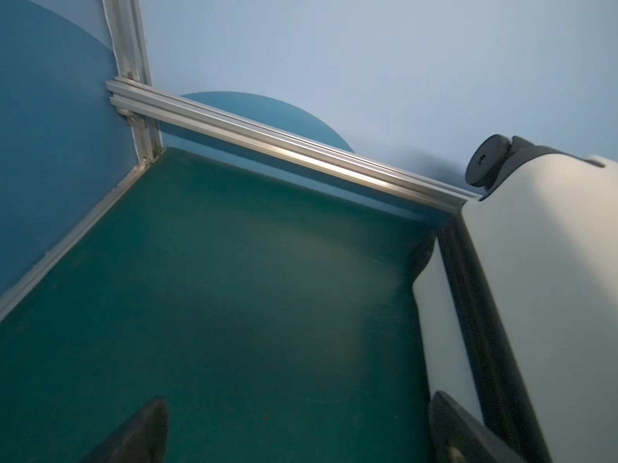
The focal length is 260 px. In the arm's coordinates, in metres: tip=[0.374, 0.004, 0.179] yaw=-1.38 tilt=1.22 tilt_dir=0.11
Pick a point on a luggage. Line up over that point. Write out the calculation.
Luggage: at (555, 281)
Spot straight below the gripper: (252, 456)
Offset right in the picture ~ 0.182 m
Offset up in the picture ~ 0.075 m
Picture right, in the arm's axes = (cos(yaw), sin(yaw)) = (cos(-1.38), sin(-1.38)) = (0.190, -0.982)
Picture up, in the arm's axes = (-sin(yaw), cos(yaw)) = (0.982, 0.190)
Move = offset right * picture right + offset up * picture up = 0.182 * (0.190, -0.982) + 0.075 * (0.982, 0.190) = (0.108, -0.164) m
Goal = tip + move = (0.374, 0.004) + (0.108, -0.164) = (0.482, -0.160) m
Length of the move = sqrt(0.108**2 + (-0.164)**2) = 0.196 m
Already lined up (within 0.02 m)? 0.196 >= 0.02, so no
